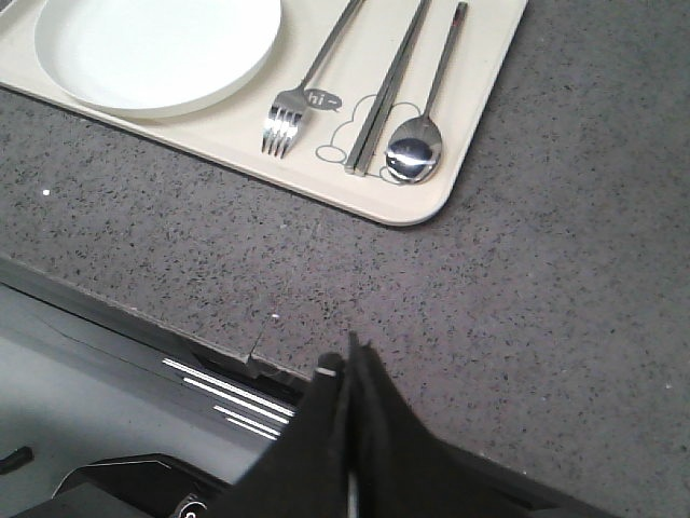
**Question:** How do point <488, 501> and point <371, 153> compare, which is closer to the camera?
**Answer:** Point <488, 501>.

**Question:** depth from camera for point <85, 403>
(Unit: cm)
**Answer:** ~123cm.

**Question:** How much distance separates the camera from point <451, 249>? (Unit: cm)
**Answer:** ~33cm.

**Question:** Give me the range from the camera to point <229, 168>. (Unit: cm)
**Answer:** ~36cm.

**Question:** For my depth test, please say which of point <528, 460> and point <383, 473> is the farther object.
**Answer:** Point <528, 460>.

